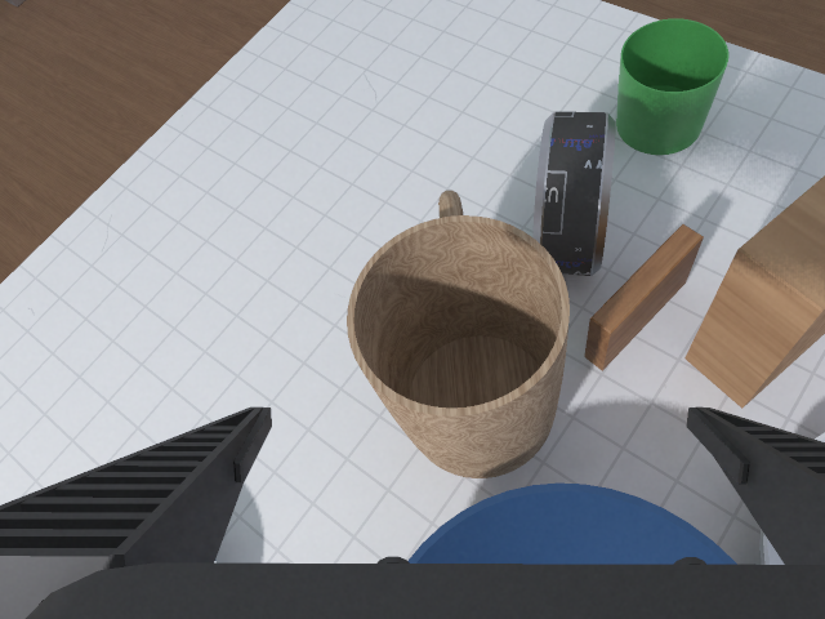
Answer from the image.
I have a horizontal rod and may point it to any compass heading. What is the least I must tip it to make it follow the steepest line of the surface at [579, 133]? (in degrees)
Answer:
8 deg
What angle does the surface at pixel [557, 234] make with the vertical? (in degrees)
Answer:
27 deg
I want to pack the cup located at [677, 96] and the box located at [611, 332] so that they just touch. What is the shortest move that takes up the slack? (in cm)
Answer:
8.0 cm
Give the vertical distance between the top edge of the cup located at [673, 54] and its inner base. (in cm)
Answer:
4.9 cm
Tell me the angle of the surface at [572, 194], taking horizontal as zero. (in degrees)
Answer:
35 deg
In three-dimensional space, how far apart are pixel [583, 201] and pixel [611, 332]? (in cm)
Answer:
6.3 cm
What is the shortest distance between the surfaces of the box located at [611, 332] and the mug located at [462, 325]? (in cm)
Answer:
2.0 cm
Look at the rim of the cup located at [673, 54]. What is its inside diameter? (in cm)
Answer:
5.5 cm
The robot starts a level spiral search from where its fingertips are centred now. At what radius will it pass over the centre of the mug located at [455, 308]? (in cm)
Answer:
7.1 cm
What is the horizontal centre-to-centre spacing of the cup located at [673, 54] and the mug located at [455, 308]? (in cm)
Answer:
21.6 cm
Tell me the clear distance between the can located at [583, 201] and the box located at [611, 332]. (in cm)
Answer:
1.8 cm
